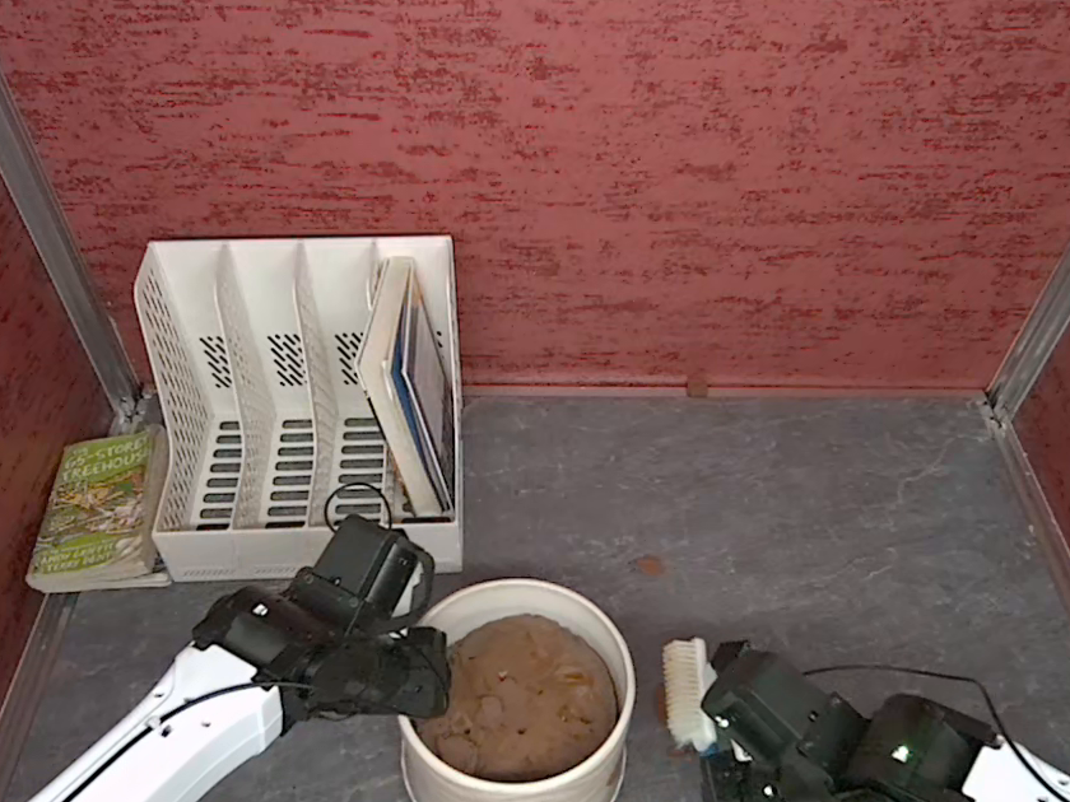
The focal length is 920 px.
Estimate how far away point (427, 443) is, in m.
0.991
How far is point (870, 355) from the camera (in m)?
1.227
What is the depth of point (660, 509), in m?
1.117
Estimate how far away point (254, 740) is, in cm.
53.3
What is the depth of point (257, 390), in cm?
113.9
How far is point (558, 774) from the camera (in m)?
0.729
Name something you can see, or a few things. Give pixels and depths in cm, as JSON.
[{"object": "white plastic file organizer", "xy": [264, 437], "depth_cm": 117.6}, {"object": "green paperback book", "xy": [99, 530], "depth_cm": 103.7}]
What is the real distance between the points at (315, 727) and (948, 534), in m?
0.759
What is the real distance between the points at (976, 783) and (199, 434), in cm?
93.6
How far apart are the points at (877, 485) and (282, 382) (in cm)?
75.6
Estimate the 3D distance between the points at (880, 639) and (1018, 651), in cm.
14.7
